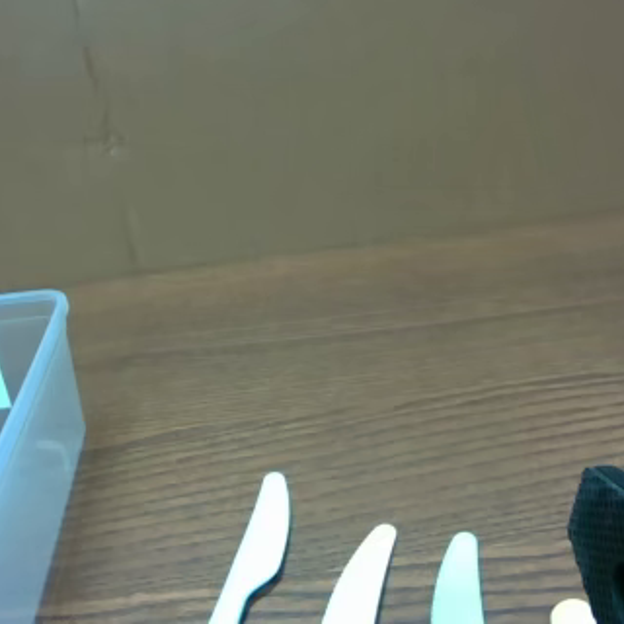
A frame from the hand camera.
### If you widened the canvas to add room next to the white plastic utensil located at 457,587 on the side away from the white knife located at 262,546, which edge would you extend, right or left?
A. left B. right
B

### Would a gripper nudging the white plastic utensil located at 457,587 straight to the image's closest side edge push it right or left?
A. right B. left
A

